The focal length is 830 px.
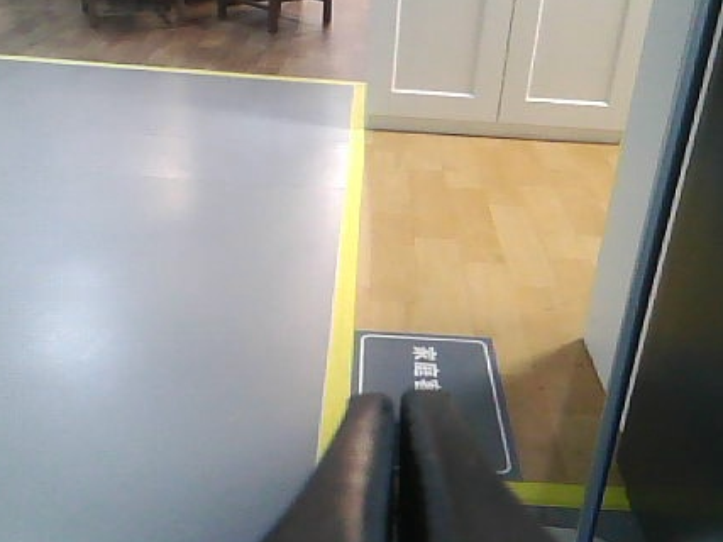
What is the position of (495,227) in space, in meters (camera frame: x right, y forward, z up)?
(0.382, 2.366, 0.123)

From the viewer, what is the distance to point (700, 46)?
0.762 meters

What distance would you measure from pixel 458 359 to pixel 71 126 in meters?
1.799

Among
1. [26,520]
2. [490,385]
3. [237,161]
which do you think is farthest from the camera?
[237,161]

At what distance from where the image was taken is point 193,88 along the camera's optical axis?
335.3cm

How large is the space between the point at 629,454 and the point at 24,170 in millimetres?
1972

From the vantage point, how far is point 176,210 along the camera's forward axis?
2.351 m

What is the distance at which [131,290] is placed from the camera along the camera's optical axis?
1.968 m

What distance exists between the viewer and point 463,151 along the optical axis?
9.524 ft

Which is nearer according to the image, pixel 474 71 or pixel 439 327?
pixel 439 327

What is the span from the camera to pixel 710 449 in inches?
42.12

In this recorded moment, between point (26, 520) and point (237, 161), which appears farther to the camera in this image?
point (237, 161)

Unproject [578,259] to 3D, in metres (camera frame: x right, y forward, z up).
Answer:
(0.577, 2.207, 0.030)

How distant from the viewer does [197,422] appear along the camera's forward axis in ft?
5.145

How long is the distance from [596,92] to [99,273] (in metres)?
1.918

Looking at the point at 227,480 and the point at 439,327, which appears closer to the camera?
the point at 227,480

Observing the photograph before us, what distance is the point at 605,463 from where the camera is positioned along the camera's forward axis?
3.445 ft

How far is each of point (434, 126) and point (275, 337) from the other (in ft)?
5.038

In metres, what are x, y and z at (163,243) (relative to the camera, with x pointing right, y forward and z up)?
(-0.507, 2.181, 0.073)

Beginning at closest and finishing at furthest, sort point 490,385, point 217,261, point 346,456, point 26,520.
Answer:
point 346,456, point 26,520, point 490,385, point 217,261

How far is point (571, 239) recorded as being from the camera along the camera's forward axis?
2.312m

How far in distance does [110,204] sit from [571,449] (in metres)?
1.467

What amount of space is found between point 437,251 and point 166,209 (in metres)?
0.766
